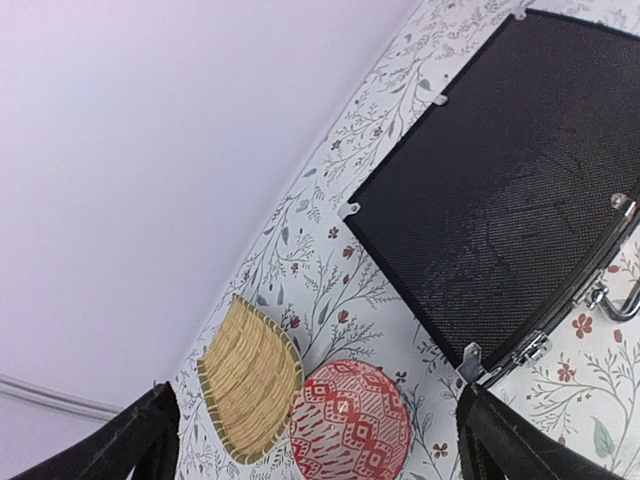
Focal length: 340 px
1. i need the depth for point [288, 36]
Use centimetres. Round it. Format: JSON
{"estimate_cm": 44}
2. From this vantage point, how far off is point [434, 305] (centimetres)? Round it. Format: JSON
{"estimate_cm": 22}
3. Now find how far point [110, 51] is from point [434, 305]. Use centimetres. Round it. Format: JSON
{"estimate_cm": 46}
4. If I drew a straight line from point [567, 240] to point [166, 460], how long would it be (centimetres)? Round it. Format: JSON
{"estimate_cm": 22}
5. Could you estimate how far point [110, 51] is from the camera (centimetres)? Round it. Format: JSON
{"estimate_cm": 34}
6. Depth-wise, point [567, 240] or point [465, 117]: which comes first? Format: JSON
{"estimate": "point [567, 240]"}
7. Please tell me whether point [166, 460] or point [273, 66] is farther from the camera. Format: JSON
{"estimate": "point [273, 66]"}
